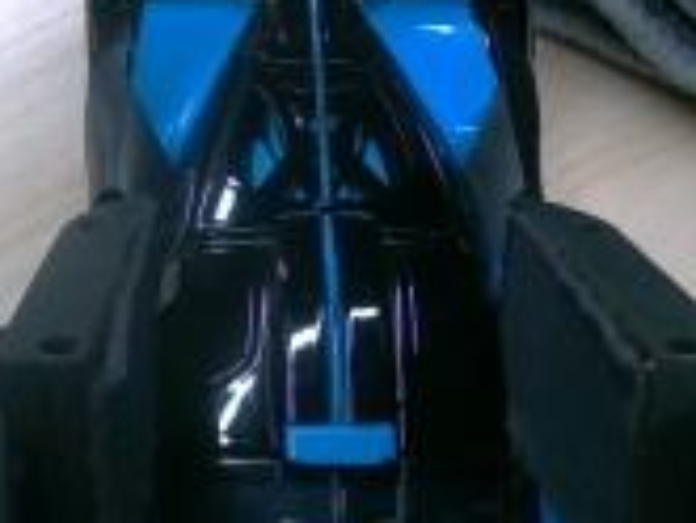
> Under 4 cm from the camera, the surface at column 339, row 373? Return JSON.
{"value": false}
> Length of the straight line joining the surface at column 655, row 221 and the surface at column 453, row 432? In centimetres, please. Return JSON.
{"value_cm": 8.6}
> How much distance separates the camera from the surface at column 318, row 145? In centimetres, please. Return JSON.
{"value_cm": 10.1}
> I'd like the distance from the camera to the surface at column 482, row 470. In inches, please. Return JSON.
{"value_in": 3.5}
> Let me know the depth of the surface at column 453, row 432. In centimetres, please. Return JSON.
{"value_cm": 8.8}
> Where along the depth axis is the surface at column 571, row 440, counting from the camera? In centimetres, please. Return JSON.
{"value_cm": 8.2}
